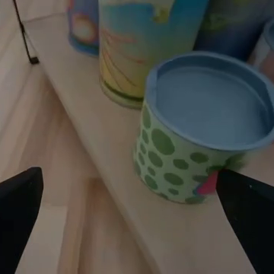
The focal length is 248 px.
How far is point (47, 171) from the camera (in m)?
0.199
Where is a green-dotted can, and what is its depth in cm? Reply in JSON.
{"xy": [202, 125], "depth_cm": 11.0}
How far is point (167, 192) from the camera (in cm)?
13.2
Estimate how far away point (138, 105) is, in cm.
17.8
